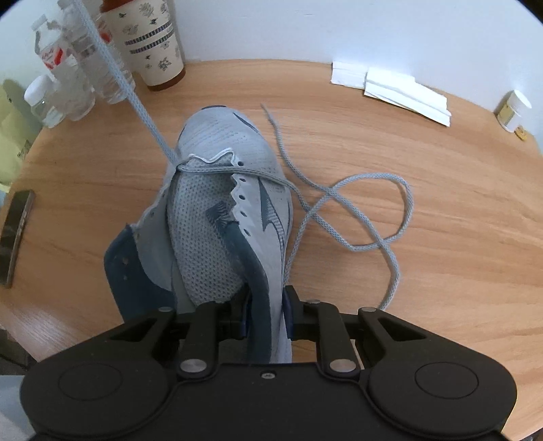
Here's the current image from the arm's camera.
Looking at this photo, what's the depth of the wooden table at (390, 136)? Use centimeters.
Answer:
Estimated at 24.5 centimeters.
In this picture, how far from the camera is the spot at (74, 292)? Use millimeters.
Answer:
It's about 213 millimeters away.
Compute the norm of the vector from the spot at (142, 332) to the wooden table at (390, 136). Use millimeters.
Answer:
roughly 286 millimeters
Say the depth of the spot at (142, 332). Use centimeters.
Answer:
About 7.3 centimeters from the camera.
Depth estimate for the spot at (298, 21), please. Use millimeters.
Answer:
Looks like 243 millimeters.
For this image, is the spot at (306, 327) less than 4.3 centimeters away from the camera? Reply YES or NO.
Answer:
NO.
